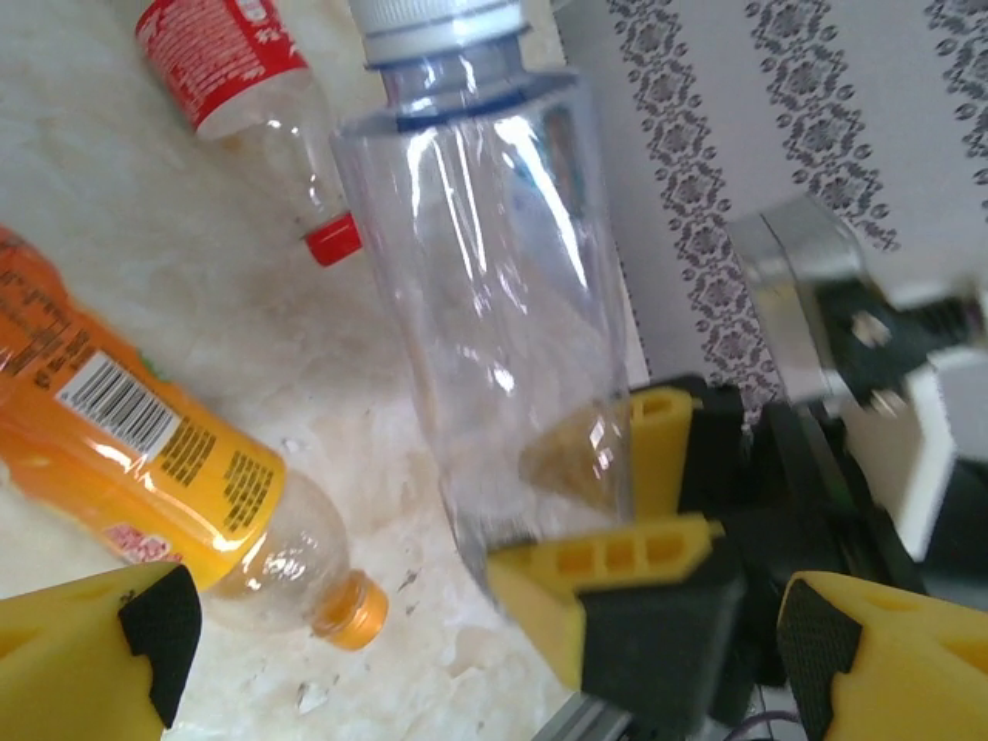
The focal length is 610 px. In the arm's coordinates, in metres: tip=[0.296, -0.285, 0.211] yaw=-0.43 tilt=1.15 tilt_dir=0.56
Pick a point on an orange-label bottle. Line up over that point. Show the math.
Orange-label bottle: at (104, 440)
Spot straight below the gripper: (44, 613)
Error right in the image ≈ -0.016 m (measured in the arm's xy plane; from this camera angle, the point appears right of the landing spot)
Error up in the image ≈ 0.047 m
Image right, in the arm's axes = (cos(yaw), sin(yaw)) = (cos(-0.43), sin(-0.43)) = (0.909, -0.417)
Image up, in the arm's axes = (-sin(yaw), cos(yaw)) = (0.417, 0.909)
Move = error right * image right + error up * image up = -0.016 * (0.909, -0.417) + 0.047 * (0.417, 0.909) = (0.005, 0.049) m
Goal = tip + move = (0.296, -0.285) + (0.005, 0.049) = (0.301, -0.236) m
Length of the move = sqrt(0.005^2 + 0.049^2) = 0.049 m
Lined up before moving (within 0.02 m)? 0.049 >= 0.02, so no
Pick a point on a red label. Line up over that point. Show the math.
Red label: at (210, 50)
Spot straight below the gripper: (44, 613)
Error right in the image ≈ -0.016 m (measured in the arm's xy plane; from this camera angle, the point appears right of the landing spot)
Error up in the image ≈ 0.213 m
Image right, in the arm's axes = (cos(yaw), sin(yaw)) = (cos(-0.43), sin(-0.43)) = (0.909, -0.417)
Image up, in the arm's axes = (-sin(yaw), cos(yaw)) = (0.417, 0.909)
Move = error right * image right + error up * image up = -0.016 * (0.909, -0.417) + 0.213 * (0.417, 0.909) = (0.074, 0.200) m
Goal = tip + move = (0.296, -0.285) + (0.074, 0.200) = (0.370, -0.085) m
Length of the move = sqrt(0.074^2 + 0.200^2) = 0.213 m
Lined up before moving (within 0.02 m)? 0.213 >= 0.02, so no
